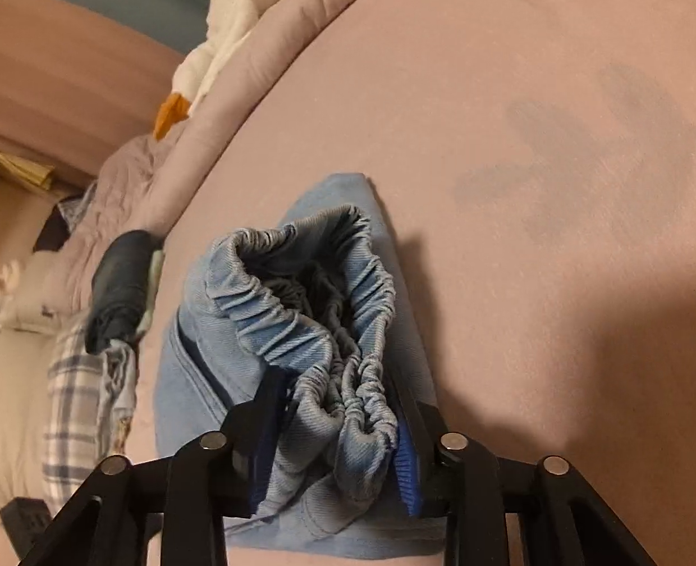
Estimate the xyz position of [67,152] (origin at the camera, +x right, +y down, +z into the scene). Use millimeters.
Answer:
(-1323, -626, 1139)

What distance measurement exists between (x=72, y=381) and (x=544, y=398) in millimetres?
891

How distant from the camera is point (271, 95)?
43.9cm

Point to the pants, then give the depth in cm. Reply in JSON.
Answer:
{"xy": [296, 296], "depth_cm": 12.5}

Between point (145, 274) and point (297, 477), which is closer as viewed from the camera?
point (297, 477)

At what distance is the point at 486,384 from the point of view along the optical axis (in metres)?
0.106

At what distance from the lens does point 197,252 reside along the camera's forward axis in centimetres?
43.0

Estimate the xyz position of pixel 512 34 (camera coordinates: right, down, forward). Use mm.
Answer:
(93, -140, 140)

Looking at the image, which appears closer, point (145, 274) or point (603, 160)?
point (603, 160)

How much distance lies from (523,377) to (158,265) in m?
0.658

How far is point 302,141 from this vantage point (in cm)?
29.2

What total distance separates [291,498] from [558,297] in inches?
4.52

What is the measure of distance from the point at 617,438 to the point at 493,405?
0.045 m

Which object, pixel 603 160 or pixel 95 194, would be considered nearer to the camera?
pixel 603 160

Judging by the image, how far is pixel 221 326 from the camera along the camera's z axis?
0.122 m

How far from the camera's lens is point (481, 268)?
0.123m

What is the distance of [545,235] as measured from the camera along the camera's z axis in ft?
0.349

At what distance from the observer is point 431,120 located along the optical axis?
0.559ft

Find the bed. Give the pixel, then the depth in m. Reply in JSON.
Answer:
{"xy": [564, 71], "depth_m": 0.111}
